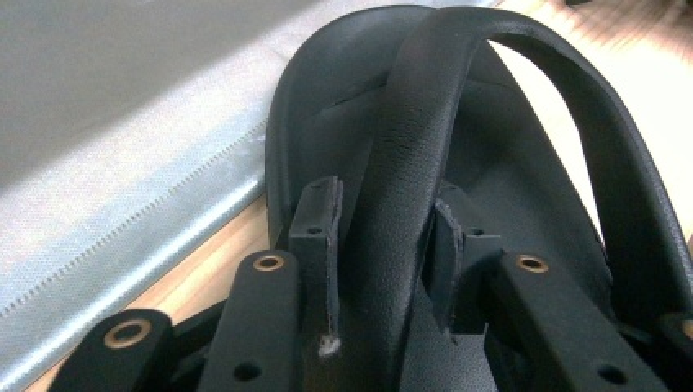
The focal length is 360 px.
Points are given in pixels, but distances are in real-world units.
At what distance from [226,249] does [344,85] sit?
0.321 ft

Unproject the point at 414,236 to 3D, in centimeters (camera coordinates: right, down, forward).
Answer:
(1.7, 1.0, 8.7)

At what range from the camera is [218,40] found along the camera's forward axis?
19.8 cm

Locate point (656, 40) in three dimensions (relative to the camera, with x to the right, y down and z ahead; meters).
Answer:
(0.199, -0.101, 0.227)

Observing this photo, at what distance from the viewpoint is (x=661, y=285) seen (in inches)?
5.13

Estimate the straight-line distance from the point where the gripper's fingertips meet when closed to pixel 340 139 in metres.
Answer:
0.069

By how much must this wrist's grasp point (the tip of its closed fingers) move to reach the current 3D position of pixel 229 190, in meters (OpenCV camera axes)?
(-0.061, -0.010, 0.042)

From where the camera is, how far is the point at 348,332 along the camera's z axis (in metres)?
0.085

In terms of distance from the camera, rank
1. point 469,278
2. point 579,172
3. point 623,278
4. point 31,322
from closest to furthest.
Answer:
point 469,278
point 31,322
point 623,278
point 579,172

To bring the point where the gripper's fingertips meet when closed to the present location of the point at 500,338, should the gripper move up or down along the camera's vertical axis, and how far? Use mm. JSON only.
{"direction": "down", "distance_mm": 20}

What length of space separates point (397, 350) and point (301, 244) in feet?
0.111

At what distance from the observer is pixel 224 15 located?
0.679 feet

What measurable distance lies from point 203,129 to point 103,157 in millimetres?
45

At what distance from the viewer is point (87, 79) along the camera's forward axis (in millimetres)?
180

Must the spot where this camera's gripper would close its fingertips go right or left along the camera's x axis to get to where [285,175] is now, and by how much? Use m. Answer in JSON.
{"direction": "left", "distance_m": 0.034}

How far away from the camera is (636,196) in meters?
0.142

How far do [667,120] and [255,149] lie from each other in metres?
0.226

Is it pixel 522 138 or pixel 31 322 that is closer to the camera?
pixel 31 322

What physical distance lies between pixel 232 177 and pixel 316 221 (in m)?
0.089

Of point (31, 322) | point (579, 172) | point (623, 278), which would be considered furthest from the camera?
point (579, 172)

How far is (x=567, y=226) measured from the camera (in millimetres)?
169

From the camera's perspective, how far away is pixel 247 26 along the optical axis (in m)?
0.204

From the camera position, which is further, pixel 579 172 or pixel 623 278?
pixel 579 172

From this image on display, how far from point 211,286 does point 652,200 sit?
17.7 centimetres

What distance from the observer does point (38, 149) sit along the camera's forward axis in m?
0.160

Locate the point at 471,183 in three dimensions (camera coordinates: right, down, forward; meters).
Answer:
(0.062, -0.006, 0.177)
